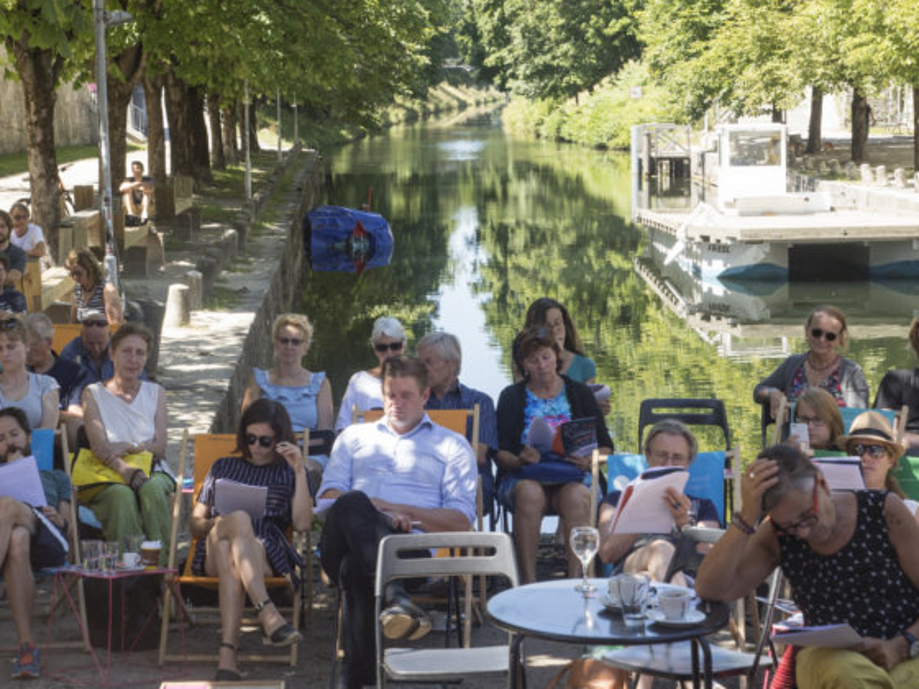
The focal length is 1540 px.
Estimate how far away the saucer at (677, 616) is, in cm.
503.5
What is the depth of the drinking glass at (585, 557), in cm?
547.3
